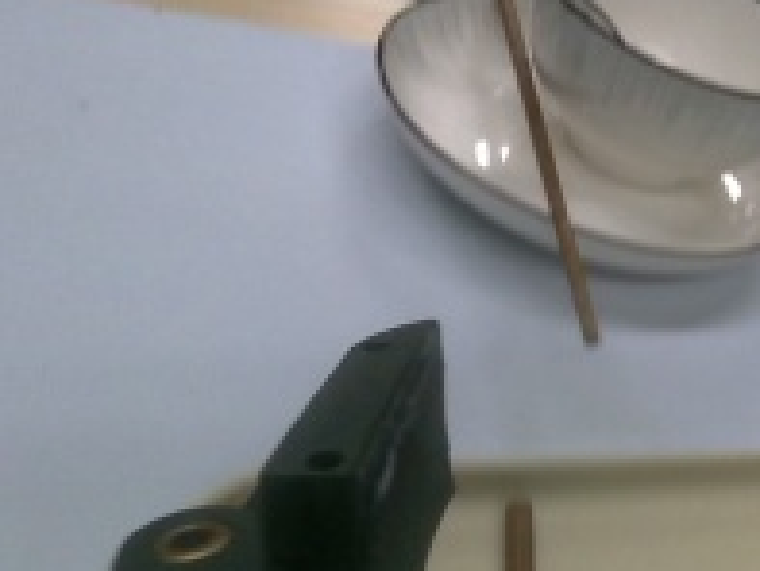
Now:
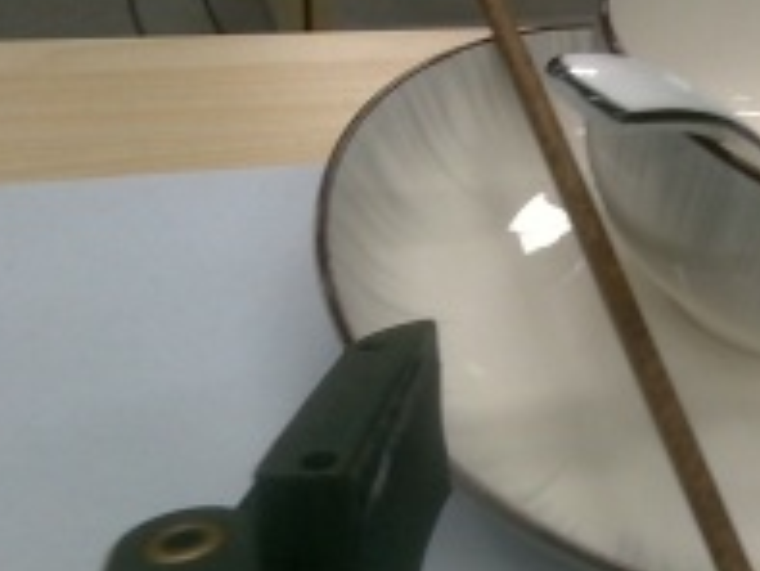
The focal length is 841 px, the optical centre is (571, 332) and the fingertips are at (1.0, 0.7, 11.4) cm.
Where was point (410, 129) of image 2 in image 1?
[436, 28]
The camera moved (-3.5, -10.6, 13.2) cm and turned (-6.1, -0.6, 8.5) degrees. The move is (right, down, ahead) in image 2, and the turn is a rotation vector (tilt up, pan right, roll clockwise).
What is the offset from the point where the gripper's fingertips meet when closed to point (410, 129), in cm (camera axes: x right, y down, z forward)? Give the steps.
Same point in image 1: (436, 28)
Lens distortion: small
Corrected for the turn = (436, 28) rotated by (6.1, 0.6, -8.5) degrees = (387, -52)
Disparity in y = -52 - 129 = -181 px
Pixels from centre = -52 - 332 = -384 px
Depth = (focal length * move down - pixels from centre * move ahead) / disparity = (841 * (-10.6) - (-384) * 13.2) / (-181) = (-8914.6 - (-5068.8)) / (-181) = -3845.8 / (-181) = 21.2 cm
Right of the camera = (x - centre x) * depth / focal length = (410 - 571) * 21.2 / 841 = -4.1 cm
Down from the camera = (y - centre y) * depth / focal length = (129 - 332) * 21.2 / 841 = -5.1 cm
Offset = (right, down, depth) - fingertips = (-4.1, -5.1, 21.2) - (1.0, 0.7, 11.4) = (-5.1, -5.8, 9.8) cm
Would the fingertips close on that exact spot? no
